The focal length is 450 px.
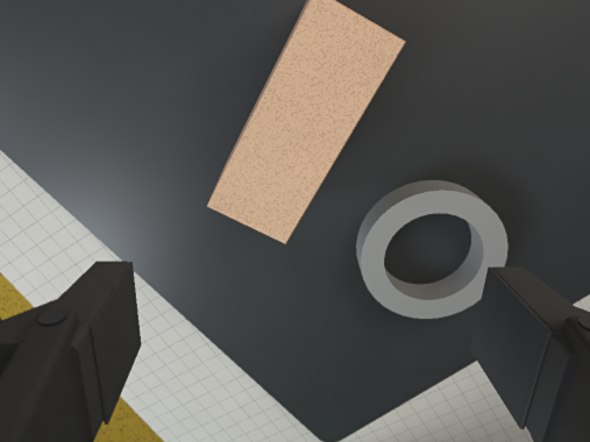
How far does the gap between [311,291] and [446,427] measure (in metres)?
0.211

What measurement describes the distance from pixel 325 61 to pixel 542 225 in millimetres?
245

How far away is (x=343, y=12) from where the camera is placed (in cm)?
22.4

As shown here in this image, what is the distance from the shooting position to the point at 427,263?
38.3 centimetres

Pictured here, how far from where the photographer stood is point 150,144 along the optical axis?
337 mm

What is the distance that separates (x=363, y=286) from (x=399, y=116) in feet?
0.481

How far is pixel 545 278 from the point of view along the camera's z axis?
39.1cm

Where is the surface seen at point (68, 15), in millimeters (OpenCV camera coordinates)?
(-158, -143, 300)

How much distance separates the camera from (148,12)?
300mm

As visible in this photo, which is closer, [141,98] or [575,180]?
[141,98]

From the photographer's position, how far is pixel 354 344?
0.415 metres

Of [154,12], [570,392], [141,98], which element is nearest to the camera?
[570,392]

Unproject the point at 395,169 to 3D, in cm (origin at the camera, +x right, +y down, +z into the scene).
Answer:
(7.7, -4.0, 35.0)

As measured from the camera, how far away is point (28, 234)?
14.49 inches

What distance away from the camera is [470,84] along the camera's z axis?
12.82 inches

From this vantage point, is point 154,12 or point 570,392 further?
point 154,12

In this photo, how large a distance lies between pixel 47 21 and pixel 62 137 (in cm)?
8.3
